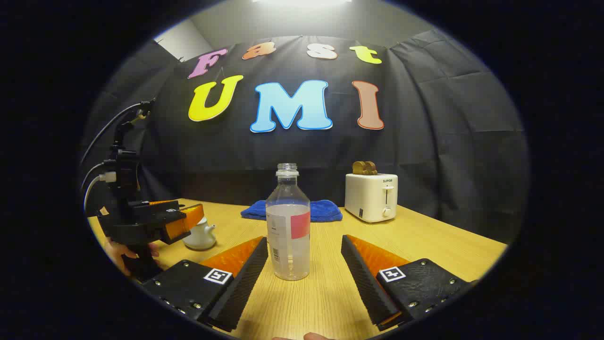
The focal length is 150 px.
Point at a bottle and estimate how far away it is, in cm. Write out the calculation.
Pixel: (288, 202)
Endpoints: (266, 221), (309, 221)
Span in pixels = 309 − 266 = 43 px
True span ≈ 5.2 cm
Depth = focal length × true span / span in pixels = 150 × 5.2 / 43 = 18.1 cm
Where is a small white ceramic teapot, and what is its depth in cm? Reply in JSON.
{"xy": [200, 241], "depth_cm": 22.3}
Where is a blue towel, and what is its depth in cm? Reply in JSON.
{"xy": [326, 213], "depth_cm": 49.5}
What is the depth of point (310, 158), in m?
0.599
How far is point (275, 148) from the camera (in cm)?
59.6
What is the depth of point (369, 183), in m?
0.405
